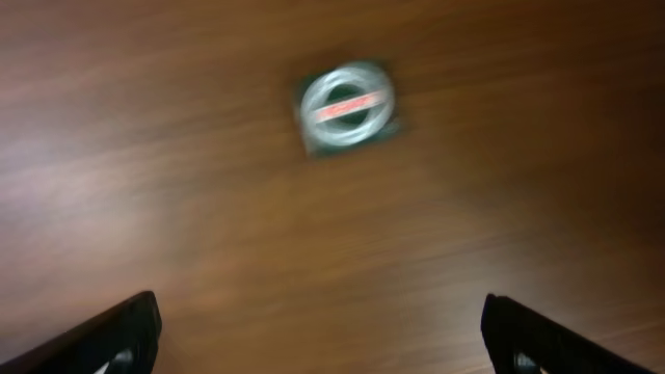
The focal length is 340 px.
The axial distance from the jaws to the round disc @ column 348, row 106 is 7.3 inches.
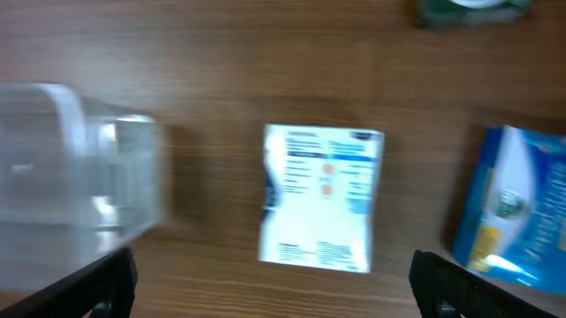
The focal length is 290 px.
The axial distance from the jaws to the blue pack @ column 508, row 212 is 3.9 inches.
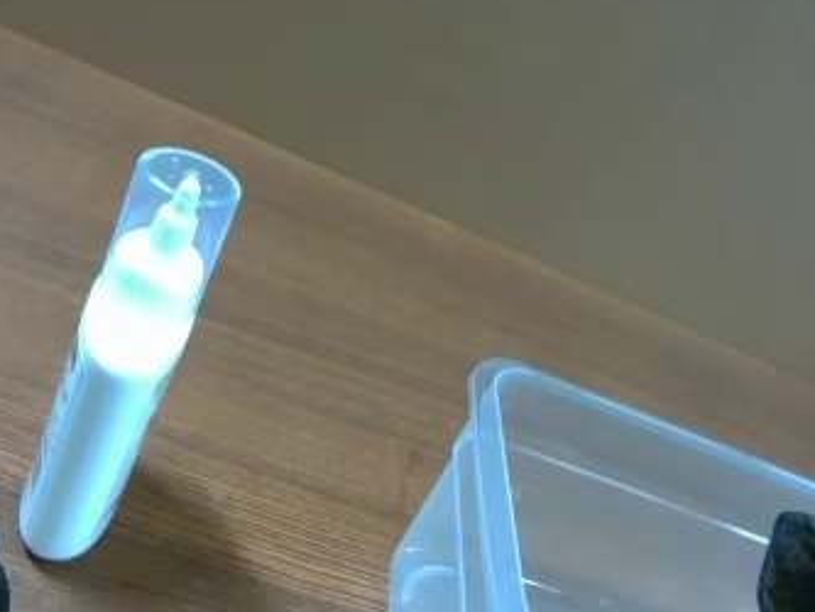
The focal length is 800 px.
The axial distance from the jaws to the bottle @ column 130, row 358 is 4.4 inches.
